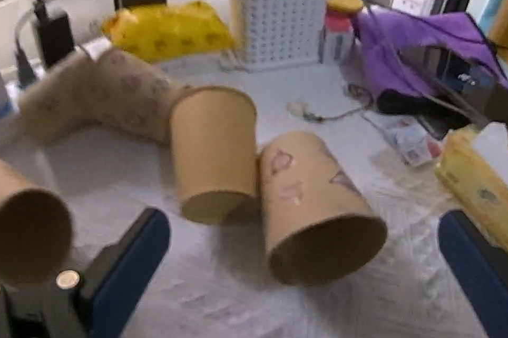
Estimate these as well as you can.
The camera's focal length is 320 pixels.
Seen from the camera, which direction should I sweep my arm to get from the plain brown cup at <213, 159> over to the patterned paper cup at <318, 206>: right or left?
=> right
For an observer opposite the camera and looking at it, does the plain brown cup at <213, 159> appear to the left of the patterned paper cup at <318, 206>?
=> no
